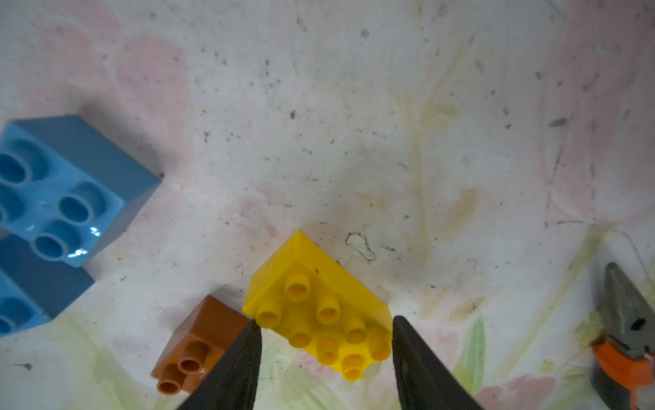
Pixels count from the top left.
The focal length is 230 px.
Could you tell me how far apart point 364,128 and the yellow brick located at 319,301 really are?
2.5 inches.
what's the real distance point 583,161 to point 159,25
6.6 inches.
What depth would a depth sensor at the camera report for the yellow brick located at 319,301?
3.5 inches.
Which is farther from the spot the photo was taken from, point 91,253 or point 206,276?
Point 206,276.
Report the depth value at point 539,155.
3.8 inches.
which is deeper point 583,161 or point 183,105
Point 583,161.
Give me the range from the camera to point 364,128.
3.4 inches.
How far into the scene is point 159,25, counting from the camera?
2.8 inches.
